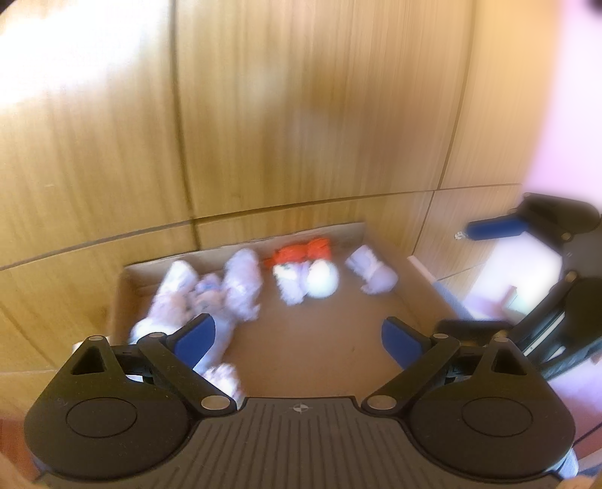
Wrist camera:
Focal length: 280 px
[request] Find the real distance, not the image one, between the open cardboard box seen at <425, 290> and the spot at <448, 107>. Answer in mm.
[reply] 263mm
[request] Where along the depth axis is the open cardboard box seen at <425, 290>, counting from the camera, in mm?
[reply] 278mm
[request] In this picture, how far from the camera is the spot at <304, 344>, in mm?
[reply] 276mm
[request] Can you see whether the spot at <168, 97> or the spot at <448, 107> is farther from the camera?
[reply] The spot at <448, 107>
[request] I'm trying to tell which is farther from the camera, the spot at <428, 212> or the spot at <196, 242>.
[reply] The spot at <428, 212>
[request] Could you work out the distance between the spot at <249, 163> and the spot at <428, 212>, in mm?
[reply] 315mm
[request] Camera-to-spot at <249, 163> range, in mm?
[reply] 286mm
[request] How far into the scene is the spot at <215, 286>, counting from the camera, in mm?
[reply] 309mm
